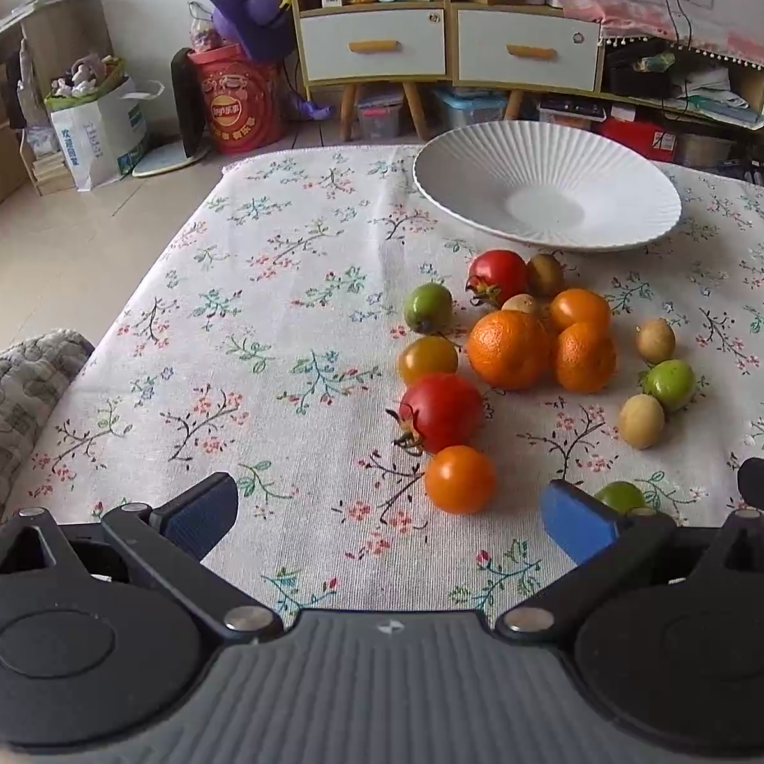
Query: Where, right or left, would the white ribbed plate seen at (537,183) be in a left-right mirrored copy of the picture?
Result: left
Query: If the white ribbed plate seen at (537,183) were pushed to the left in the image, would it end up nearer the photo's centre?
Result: yes
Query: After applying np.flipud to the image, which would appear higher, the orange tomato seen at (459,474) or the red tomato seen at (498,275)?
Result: the orange tomato
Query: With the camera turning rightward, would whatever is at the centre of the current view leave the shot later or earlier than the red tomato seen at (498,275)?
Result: earlier
